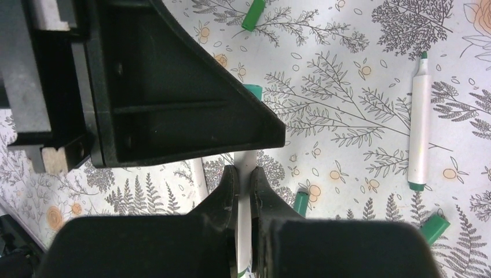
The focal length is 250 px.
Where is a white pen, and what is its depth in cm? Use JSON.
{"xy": [421, 80], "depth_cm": 19.5}
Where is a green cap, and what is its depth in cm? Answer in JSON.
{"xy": [433, 228], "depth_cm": 20.0}
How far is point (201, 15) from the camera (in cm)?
27.2
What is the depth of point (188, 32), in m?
0.279
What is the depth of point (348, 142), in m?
0.226
